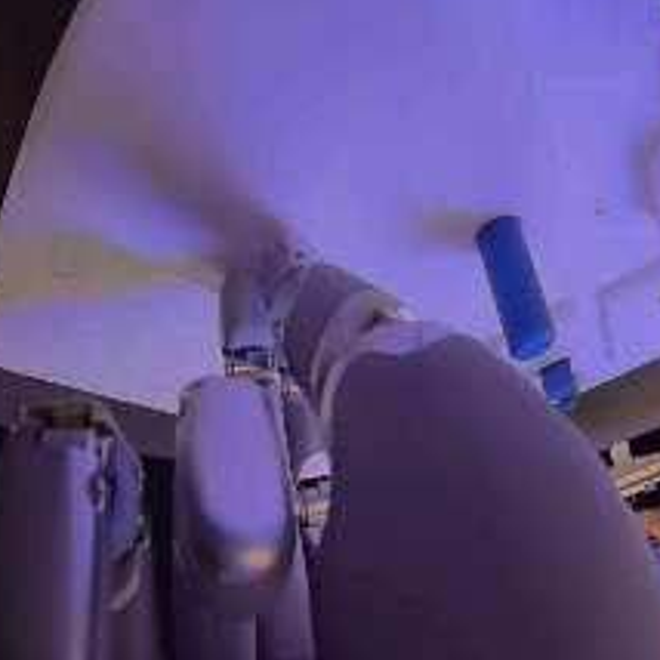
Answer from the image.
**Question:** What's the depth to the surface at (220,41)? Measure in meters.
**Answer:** 0.089

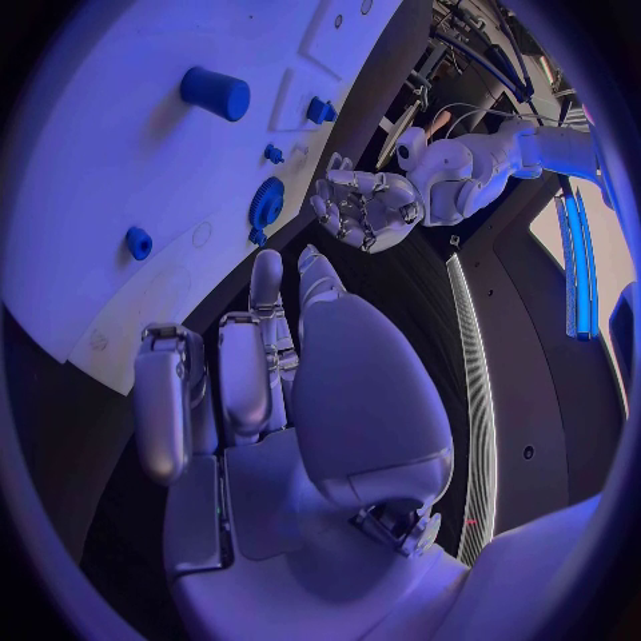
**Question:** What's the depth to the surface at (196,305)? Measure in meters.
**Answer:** 0.199

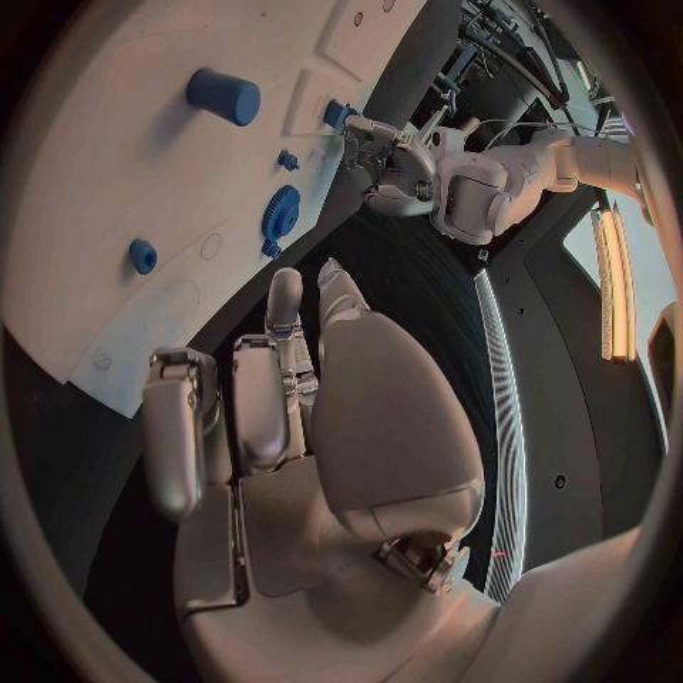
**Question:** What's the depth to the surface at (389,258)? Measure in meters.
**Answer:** 1.210

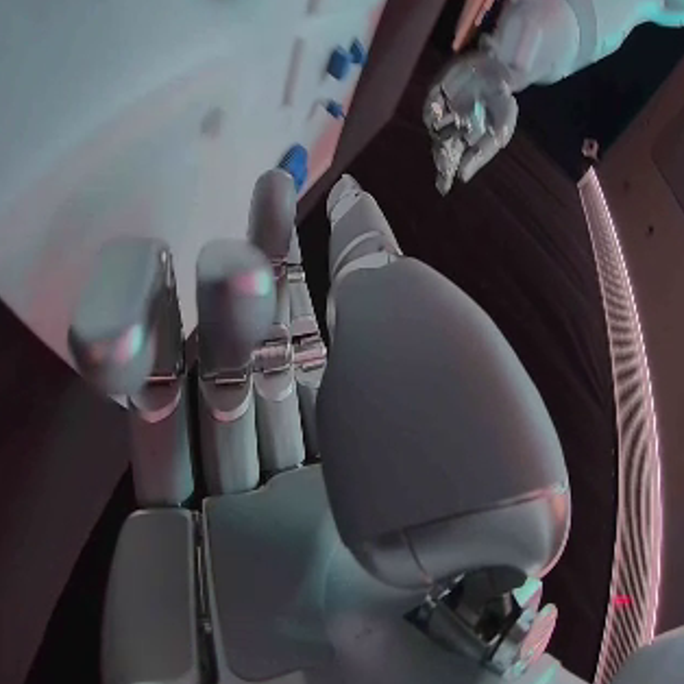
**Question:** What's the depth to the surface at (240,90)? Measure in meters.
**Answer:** 0.151

